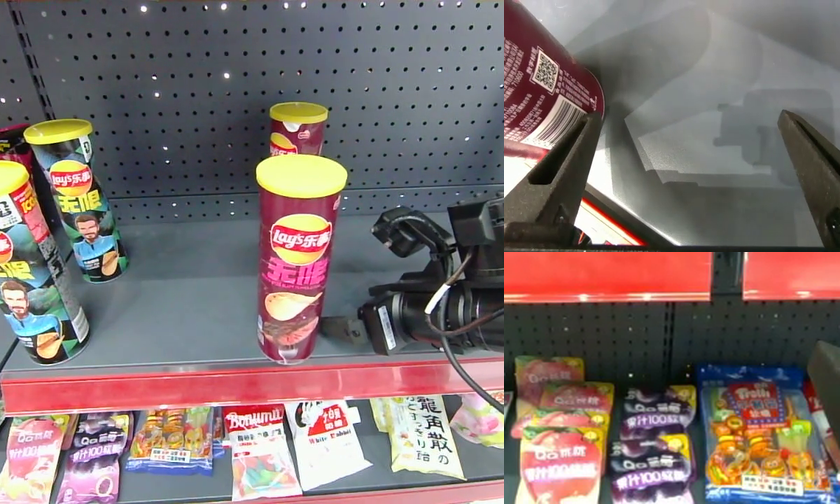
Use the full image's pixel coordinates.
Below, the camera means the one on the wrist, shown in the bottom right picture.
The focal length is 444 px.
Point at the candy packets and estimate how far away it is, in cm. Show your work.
Pixel: (648, 470)
Edges: (611, 493), (688, 489)
Span in pixels = sqrt((688 - 611)^2 + (493 - 489)^2) = 77 px
Physical span ≈ 9.8 cm
Distance = focal length * physical span / span in pixels = 444 * 9.8 / 77 = 56.5 cm
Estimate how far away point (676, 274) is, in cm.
25.4
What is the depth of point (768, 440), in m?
0.600
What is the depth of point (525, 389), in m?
0.732
